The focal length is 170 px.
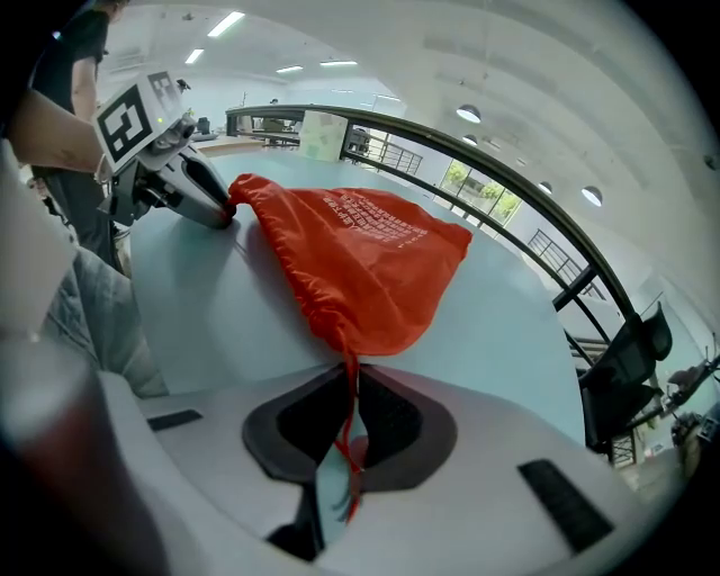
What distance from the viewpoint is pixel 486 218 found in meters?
0.610

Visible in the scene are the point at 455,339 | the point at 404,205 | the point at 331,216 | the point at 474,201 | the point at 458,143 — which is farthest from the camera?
the point at 474,201

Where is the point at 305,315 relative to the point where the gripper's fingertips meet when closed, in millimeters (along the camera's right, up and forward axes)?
(-35, 26, 25)

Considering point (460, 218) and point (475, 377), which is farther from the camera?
point (460, 218)

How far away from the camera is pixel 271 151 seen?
1.843 feet

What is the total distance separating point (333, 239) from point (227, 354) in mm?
130

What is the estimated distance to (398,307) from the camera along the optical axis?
147mm

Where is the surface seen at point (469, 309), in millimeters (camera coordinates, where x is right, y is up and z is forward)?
(145, -36, 195)

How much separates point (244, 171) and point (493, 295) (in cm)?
59.7

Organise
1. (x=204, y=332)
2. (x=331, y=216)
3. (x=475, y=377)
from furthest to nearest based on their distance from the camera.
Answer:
1. (x=331, y=216)
2. (x=475, y=377)
3. (x=204, y=332)

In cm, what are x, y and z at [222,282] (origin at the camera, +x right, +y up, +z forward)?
(-12.2, 0.0, 12.8)

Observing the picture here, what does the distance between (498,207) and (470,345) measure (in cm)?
657.5

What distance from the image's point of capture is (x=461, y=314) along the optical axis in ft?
0.607

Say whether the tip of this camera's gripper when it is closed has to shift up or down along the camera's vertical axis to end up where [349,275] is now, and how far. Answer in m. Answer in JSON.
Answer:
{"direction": "up", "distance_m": 0.059}

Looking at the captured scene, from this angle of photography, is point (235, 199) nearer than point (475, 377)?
No

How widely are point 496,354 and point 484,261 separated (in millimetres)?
247

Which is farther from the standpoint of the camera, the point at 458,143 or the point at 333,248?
the point at 458,143

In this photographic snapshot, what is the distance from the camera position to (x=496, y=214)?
173.72 inches

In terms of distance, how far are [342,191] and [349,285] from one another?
199mm

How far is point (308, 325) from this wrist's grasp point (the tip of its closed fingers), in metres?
0.042

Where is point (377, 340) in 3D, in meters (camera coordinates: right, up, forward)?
(0.015, -0.046, 0.128)

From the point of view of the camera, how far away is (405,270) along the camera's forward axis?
170 mm

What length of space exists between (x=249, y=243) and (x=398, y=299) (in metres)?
0.171

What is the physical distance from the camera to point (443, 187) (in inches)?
197.41

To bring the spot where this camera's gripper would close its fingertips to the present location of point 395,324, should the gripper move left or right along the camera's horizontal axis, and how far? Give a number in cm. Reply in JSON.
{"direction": "right", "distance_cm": 3.8}

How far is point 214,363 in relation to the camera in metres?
0.086

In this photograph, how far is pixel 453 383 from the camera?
12.3cm
